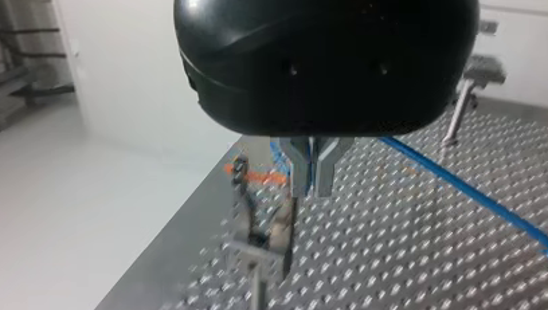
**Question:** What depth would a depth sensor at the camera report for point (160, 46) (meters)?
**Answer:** 1.38

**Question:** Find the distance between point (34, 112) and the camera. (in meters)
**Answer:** 1.96

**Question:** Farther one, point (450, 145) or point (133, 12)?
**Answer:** point (133, 12)

